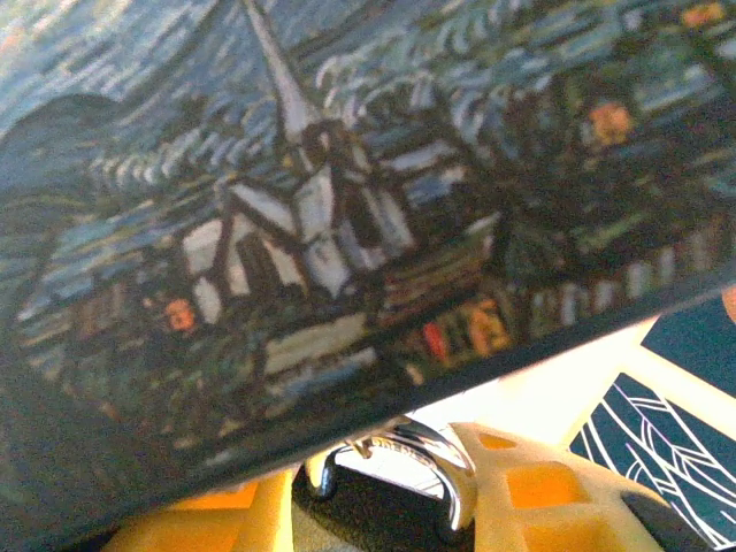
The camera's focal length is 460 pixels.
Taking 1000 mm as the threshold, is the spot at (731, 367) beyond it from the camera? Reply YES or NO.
NO
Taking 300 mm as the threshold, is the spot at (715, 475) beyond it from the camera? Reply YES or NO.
YES
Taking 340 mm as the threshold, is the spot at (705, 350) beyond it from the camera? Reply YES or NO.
YES
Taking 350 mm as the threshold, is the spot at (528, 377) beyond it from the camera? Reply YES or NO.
YES
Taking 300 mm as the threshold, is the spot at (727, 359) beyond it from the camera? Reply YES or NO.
YES
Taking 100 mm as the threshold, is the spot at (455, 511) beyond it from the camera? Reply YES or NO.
NO
